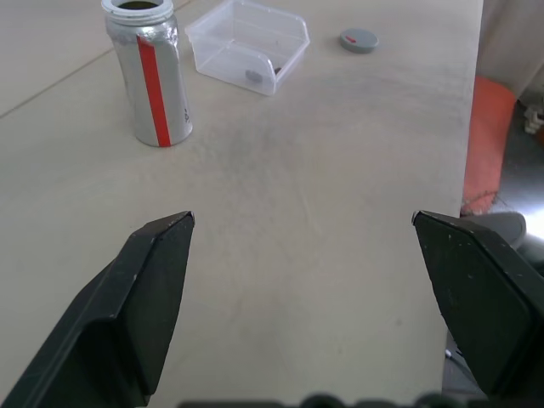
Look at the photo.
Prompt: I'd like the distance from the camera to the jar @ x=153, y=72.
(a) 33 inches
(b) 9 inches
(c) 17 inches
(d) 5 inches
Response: b

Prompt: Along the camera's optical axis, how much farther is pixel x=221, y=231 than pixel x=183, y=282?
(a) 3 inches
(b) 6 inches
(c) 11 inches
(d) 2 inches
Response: b

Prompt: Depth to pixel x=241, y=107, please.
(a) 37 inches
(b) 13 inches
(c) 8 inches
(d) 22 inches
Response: b

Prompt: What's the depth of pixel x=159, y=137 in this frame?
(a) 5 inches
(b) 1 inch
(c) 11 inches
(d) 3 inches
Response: c

